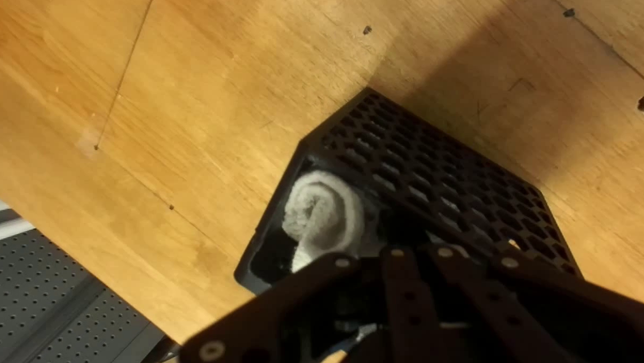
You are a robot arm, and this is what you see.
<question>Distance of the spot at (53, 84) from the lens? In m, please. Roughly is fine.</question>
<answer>Somewhere near 0.35 m.</answer>
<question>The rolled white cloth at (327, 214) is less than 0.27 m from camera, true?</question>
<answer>Yes</answer>
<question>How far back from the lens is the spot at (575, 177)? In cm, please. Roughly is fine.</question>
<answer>25 cm from the camera.</answer>
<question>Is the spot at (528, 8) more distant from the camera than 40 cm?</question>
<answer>No</answer>
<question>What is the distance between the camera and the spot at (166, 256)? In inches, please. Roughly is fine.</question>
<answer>About 15 in.</answer>
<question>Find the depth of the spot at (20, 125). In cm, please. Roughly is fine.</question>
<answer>That's 38 cm.</answer>
